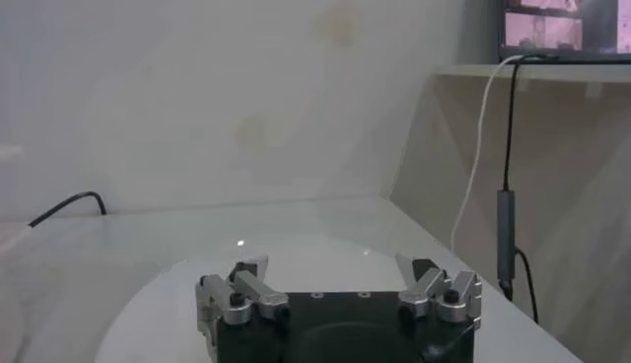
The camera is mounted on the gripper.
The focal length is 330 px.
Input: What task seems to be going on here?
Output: No clear task can be made out, as the gripper is just open over a mostly empty white surface.
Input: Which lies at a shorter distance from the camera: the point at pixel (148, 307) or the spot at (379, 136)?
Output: the point at pixel (148, 307)
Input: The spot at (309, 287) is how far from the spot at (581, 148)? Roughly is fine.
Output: about 81 centimeters
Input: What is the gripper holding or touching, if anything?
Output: Nothing that can be seen.
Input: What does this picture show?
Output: A black and silver robot gripper faces a shiny white surface with a pale round area on it, with a white wall behind, some cables, and part of a screen on a shelf at the upper right.
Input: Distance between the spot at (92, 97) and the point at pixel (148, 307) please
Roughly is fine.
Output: about 37 centimeters
